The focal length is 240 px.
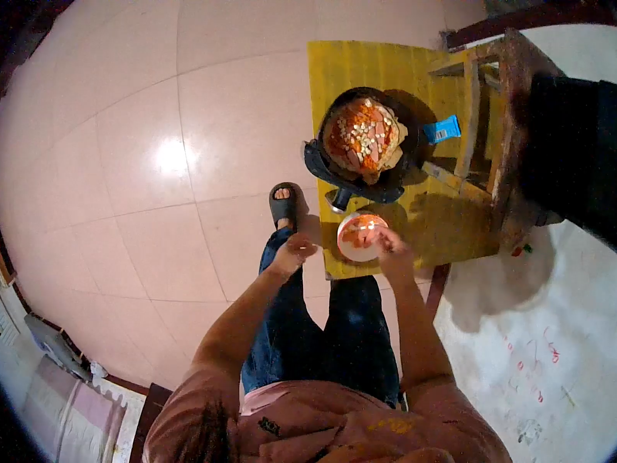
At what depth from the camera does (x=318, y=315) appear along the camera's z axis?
2.205 feet

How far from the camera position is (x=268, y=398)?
0.40m

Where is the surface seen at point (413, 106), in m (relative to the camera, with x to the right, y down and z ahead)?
(0.242, -0.298, 0.467)

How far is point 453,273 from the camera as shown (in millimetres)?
954

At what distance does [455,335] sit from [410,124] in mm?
995

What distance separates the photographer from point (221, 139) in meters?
0.88

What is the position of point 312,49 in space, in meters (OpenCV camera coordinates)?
(-0.001, -0.414, 0.425)

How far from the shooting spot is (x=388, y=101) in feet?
1.51

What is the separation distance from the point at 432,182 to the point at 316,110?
0.36 metres

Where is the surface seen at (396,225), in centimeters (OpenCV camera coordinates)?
(24.5, -1.8, 62.9)

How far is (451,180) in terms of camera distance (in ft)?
1.37

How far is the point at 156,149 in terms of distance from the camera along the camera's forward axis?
882 mm

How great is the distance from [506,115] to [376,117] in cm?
29.1

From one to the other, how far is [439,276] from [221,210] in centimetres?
112.1

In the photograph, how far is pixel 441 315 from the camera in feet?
3.54

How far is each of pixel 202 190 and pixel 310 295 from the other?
2.162ft

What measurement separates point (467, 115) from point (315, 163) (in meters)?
0.31

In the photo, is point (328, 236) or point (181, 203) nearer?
point (328, 236)

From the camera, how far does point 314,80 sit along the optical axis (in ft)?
1.51
